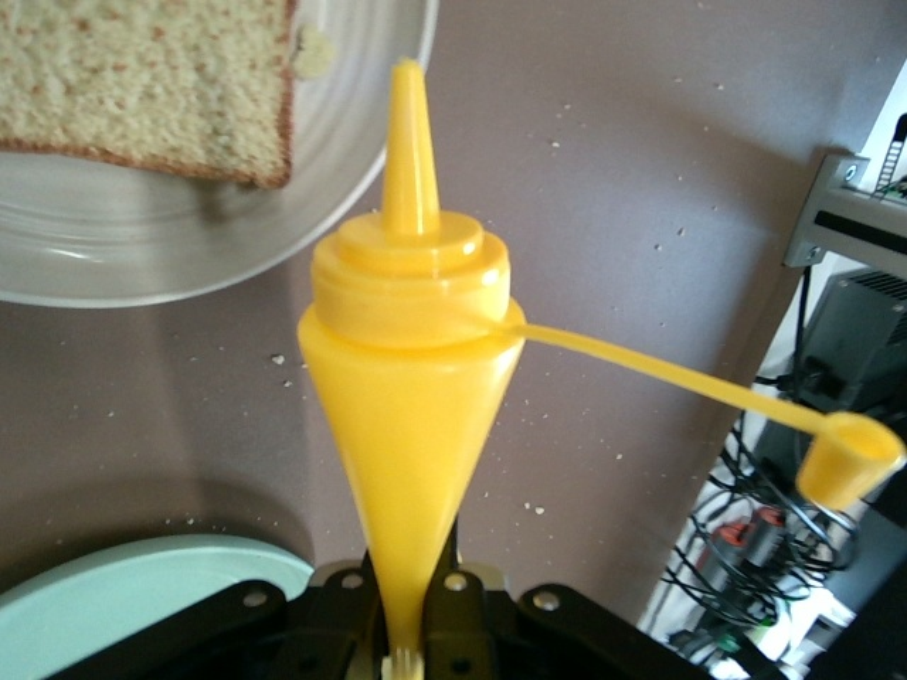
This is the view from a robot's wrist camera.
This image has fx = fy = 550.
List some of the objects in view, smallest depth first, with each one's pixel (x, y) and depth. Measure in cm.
bread slice: [197, 88], 16.3 cm
clear plastic plate: [75, 233], 17.3 cm
mint green plate: [75, 609], 25.1 cm

